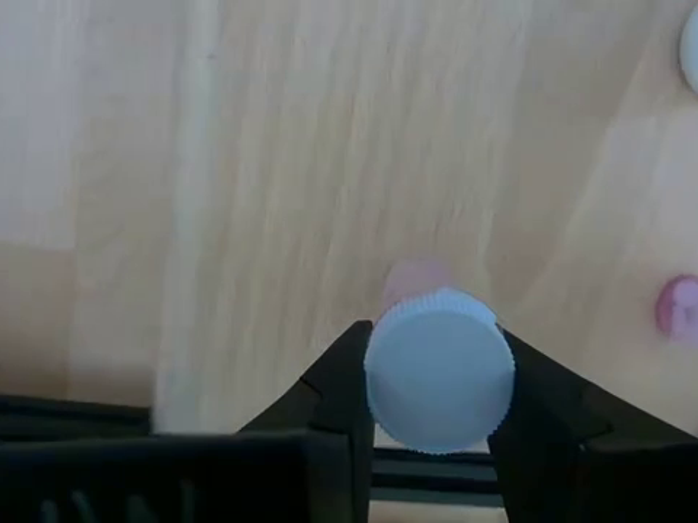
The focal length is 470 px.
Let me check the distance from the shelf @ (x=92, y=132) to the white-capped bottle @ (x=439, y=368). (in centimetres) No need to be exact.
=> about 15 cm
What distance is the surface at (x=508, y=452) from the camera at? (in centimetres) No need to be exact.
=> about 8 cm
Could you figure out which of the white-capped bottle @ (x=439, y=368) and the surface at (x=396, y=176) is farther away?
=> the surface at (x=396, y=176)
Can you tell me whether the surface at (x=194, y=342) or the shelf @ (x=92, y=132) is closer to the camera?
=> the surface at (x=194, y=342)
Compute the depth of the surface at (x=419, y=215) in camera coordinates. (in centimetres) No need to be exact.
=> about 14 cm
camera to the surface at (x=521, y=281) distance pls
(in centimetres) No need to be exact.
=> about 15 cm
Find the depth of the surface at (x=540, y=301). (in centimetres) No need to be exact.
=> about 15 cm
